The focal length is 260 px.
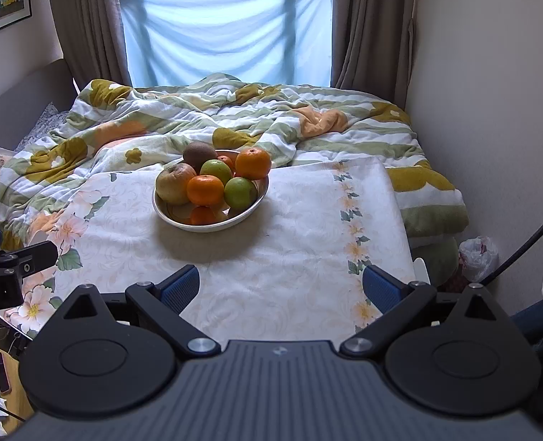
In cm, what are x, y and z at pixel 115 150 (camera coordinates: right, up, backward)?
(-56.8, 24.5, -82.3)

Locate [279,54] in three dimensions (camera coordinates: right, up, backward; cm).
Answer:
(4.1, 96.5, -133.6)

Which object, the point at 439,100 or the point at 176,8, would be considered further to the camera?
the point at 176,8

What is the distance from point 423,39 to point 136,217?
133.9 cm

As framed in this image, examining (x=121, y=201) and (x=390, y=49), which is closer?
(x=121, y=201)

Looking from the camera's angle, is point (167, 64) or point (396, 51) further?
point (167, 64)

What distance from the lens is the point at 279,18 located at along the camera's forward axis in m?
1.177

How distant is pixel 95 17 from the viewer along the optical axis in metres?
0.914

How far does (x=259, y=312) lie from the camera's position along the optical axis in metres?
0.311

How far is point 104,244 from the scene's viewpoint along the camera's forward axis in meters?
0.380

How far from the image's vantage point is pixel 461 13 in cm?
55.0

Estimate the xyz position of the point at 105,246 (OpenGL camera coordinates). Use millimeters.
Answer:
(-274, -46, -377)

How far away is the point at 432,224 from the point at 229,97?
3.247 ft

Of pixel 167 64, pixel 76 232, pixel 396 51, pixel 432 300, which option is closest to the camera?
pixel 432 300

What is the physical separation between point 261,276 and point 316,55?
57.49 inches

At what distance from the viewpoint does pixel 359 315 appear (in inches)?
11.87

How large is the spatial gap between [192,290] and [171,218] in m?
0.306

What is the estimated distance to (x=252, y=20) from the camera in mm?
1189

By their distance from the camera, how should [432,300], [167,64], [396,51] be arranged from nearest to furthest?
[432,300] → [396,51] → [167,64]

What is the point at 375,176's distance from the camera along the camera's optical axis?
1.523ft

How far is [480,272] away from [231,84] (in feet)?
4.308

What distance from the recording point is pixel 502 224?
568 mm

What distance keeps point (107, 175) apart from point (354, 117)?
89.6 cm
